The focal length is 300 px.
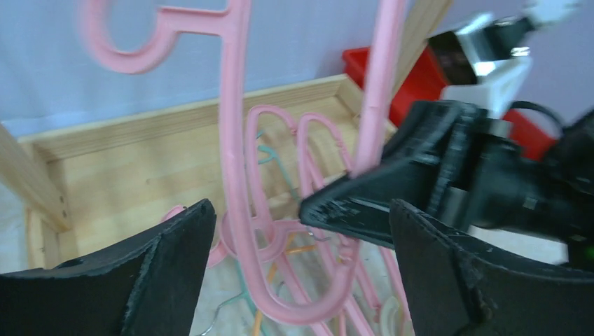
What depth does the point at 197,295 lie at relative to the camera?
0.12m

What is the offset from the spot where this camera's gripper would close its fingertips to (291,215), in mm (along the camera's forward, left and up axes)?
(291, 15, -49)

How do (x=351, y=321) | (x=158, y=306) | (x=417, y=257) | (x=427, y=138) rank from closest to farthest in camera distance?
(x=158, y=306) < (x=417, y=257) < (x=427, y=138) < (x=351, y=321)

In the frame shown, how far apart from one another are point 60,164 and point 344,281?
455 millimetres

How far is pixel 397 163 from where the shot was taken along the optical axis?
19.1cm

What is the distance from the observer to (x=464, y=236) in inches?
3.88

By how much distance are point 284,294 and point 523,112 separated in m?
0.64

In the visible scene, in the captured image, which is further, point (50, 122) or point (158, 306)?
point (50, 122)

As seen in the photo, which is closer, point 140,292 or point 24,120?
point 140,292

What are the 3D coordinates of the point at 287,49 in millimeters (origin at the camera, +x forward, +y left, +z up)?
(643, 31, 253)

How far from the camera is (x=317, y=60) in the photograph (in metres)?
0.71

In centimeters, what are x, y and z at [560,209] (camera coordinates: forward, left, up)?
(20.2, -17.5, -2.8)

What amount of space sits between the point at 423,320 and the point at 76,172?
0.51 meters

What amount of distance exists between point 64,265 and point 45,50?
50.8 centimetres

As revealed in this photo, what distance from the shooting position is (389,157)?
0.20 meters

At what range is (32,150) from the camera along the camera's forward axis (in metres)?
0.40

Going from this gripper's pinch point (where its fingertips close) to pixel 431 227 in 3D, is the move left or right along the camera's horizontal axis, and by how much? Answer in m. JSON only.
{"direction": "right", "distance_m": 0.045}

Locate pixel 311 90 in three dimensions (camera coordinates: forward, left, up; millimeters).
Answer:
(626, -19, 160)

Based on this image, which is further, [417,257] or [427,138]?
[427,138]

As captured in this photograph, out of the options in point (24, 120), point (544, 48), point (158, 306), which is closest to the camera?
point (158, 306)

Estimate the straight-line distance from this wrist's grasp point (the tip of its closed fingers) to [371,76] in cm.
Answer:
9.8

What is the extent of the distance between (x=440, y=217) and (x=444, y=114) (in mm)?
64

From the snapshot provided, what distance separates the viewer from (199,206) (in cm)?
13.1

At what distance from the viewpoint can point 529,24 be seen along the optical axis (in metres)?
0.18

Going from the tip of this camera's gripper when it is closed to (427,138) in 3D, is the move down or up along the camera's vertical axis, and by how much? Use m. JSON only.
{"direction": "up", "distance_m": 0.038}

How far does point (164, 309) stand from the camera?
9.4 centimetres

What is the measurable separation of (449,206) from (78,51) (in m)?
0.54
